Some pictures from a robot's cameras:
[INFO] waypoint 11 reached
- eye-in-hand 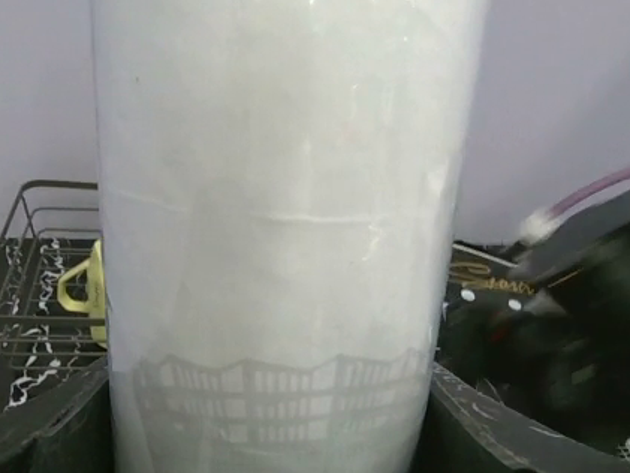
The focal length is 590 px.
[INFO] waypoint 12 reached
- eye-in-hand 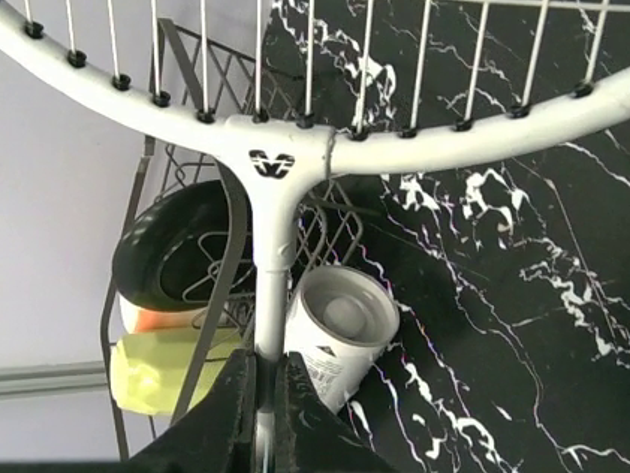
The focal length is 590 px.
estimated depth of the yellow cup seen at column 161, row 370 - 488 millimetres
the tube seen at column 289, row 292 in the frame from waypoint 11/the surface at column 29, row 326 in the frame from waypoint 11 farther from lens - The surface at column 29, row 326 in the frame from waypoint 11
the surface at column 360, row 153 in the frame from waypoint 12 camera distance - 109 millimetres
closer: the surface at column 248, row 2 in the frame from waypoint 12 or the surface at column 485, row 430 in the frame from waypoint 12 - The surface at column 485, row 430 in the frame from waypoint 12
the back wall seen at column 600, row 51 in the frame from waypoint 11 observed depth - 801 millimetres
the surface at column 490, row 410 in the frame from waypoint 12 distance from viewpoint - 304 millimetres
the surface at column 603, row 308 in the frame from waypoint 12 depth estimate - 252 millimetres
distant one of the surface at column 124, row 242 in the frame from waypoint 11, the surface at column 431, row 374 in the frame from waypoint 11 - The surface at column 431, row 374 in the frame from waypoint 11
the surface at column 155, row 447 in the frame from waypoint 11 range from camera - 91 millimetres
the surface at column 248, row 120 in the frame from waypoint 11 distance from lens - 75 millimetres
